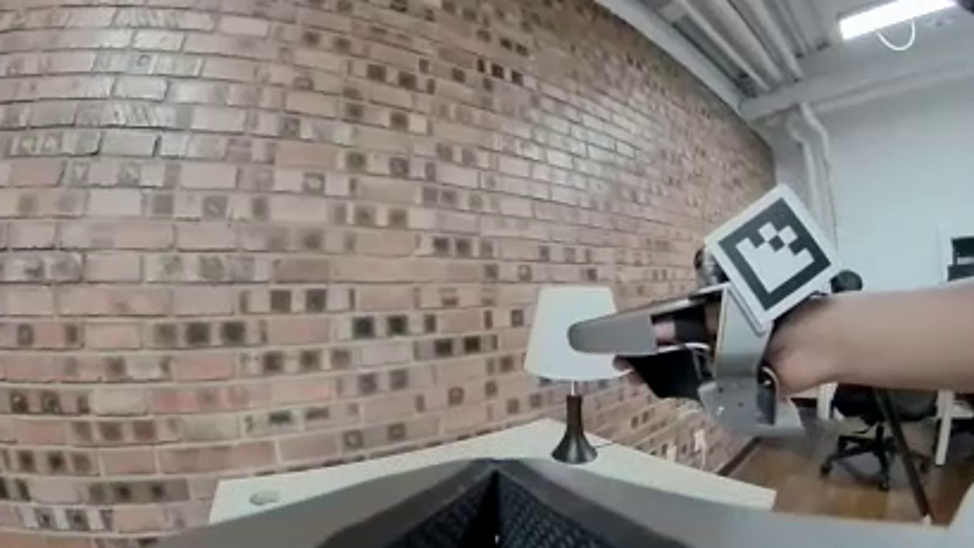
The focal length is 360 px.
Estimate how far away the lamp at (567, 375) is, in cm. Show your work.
Real span ≈ 15.0 cm
Edges: (534, 375), (617, 375)
Apparent span = 617 - 534 = 83 px
Depth = focal length × real span / apparent span = 360 × 15.0 / 83 = 65.1 cm
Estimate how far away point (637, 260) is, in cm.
121.6
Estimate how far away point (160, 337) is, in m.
0.513
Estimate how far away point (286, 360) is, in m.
0.633
